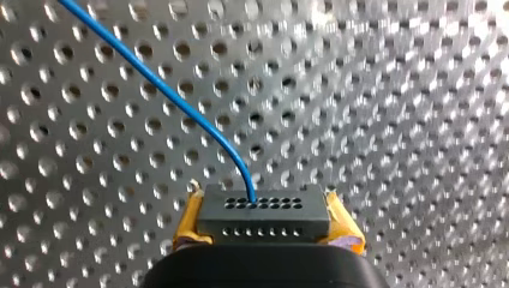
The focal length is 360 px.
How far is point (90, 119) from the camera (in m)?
0.20
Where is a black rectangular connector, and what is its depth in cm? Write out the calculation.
Pixel: (264, 209)
Opposite edges: (198, 213), (328, 213)
Span in pixels = 328 - 198 = 130 px
Real span: about 4.1 cm
Distance = focal length * real span / span in pixels = 360 * 4.1 / 130 = 11.4 cm
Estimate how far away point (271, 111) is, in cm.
21.9
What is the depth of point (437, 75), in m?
0.23
